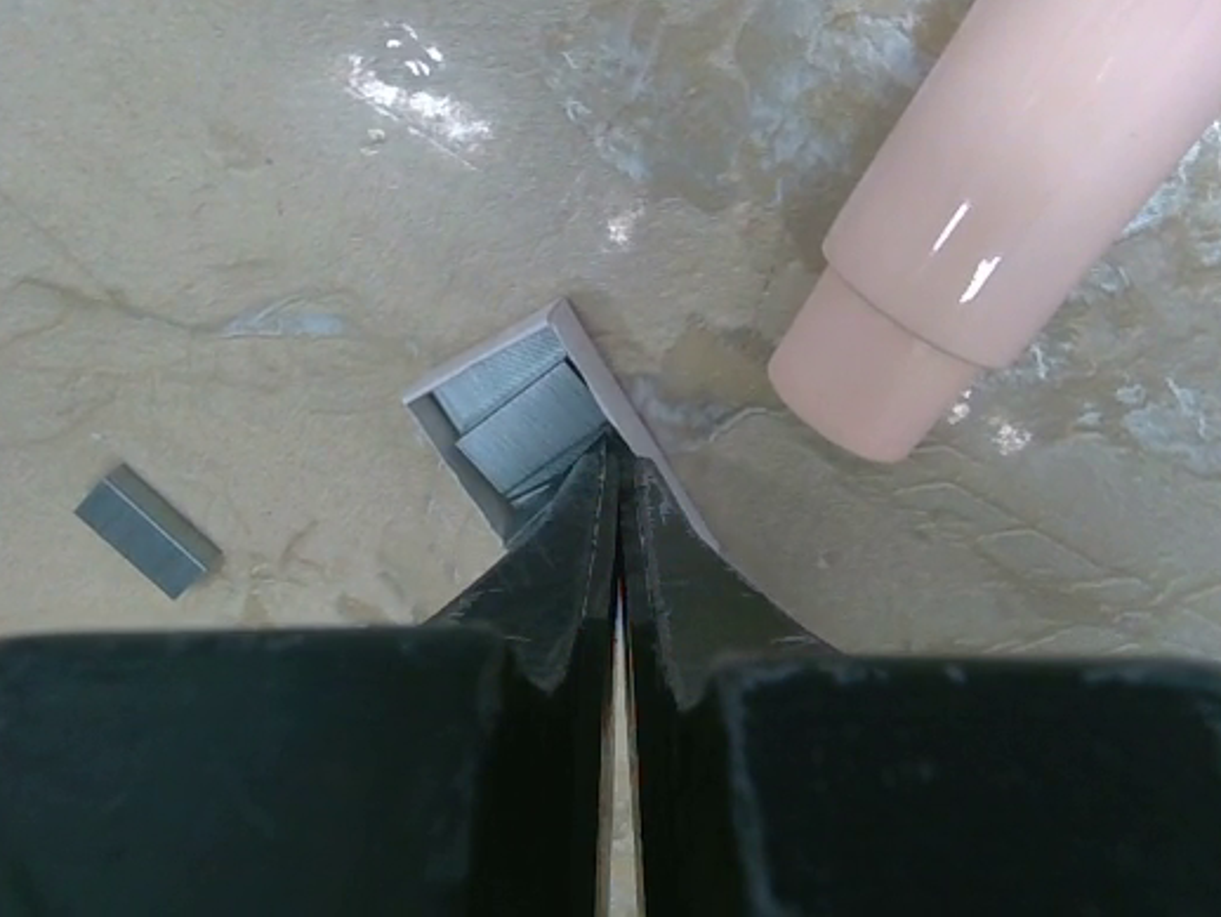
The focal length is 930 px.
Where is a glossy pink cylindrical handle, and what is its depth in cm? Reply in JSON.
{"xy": [1059, 93], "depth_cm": 10.8}
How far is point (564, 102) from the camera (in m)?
0.144
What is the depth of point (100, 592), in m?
0.195
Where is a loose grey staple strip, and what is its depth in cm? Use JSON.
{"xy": [149, 531], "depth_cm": 18.1}
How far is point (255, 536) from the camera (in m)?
0.184
